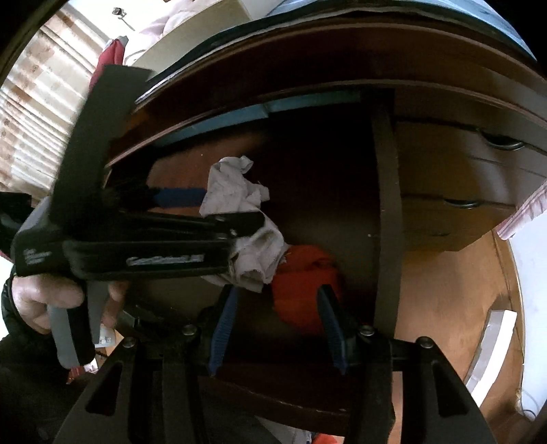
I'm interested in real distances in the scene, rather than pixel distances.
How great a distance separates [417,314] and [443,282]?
142 mm

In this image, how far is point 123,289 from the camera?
5.28 inches

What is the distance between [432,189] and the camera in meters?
0.238

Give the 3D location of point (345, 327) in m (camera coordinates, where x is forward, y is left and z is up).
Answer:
(0.084, -0.031, -0.041)

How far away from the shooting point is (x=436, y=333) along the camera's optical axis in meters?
0.500

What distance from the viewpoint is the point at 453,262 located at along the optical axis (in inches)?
21.38

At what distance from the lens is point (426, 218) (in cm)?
34.5

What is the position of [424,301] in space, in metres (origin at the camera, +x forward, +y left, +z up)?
(0.558, -0.500, -0.223)

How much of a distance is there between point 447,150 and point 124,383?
29.0cm

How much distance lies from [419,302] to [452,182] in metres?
0.532

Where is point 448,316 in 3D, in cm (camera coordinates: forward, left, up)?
(50.0, -58.8, -27.7)

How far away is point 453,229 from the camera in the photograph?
13.27 inches

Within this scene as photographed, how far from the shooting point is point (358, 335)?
3.08 inches

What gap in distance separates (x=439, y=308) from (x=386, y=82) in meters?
0.742

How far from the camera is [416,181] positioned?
23.5 centimetres

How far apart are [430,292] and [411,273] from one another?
0.102 meters

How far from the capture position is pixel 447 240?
41.4 centimetres
